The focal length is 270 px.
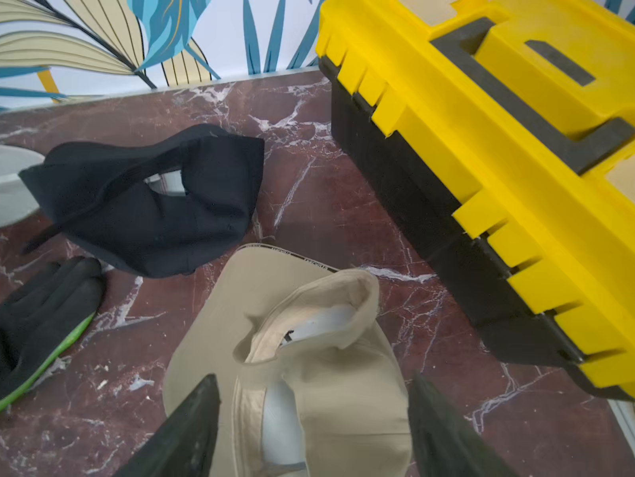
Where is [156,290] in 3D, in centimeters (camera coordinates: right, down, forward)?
(-18.9, 5.6, 31.0)

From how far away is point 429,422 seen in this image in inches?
3.14

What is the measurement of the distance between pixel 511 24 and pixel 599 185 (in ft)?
0.43

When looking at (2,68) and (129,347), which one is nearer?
(129,347)

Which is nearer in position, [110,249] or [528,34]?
[528,34]

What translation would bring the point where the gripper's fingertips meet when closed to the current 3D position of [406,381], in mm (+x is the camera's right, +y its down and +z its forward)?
(91, 84, 176)

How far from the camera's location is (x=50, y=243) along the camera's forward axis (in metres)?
0.33

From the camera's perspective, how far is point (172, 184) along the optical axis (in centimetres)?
32.8

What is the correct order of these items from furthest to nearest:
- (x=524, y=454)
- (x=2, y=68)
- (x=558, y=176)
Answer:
(x=2, y=68) → (x=524, y=454) → (x=558, y=176)

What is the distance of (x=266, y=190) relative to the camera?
357 mm

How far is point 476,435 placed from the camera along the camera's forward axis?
68 mm

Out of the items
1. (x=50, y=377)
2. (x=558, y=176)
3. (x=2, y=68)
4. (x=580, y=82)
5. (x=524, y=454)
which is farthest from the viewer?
(x=2, y=68)

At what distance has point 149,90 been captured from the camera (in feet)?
1.48

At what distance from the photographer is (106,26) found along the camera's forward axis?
0.37m

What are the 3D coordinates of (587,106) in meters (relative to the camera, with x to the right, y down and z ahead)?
(0.169, -0.077, 0.169)

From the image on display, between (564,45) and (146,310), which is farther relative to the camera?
(146,310)

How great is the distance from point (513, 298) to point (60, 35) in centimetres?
61.8

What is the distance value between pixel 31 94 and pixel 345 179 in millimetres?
536

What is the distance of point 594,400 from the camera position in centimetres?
26.8

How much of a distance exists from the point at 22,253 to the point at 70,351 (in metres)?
0.15

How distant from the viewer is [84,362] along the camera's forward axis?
28.1 cm

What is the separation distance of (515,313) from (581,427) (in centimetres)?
15.6

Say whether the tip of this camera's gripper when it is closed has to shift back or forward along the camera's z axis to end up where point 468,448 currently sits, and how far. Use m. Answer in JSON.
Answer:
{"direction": "back", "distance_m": 0.032}

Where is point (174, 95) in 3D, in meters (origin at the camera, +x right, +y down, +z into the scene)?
(-0.232, -0.215, 0.423)

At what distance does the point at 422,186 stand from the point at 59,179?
32.0cm

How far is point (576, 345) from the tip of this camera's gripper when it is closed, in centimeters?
16.4

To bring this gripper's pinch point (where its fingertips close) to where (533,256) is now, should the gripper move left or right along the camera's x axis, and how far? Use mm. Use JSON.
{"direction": "right", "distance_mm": 131}
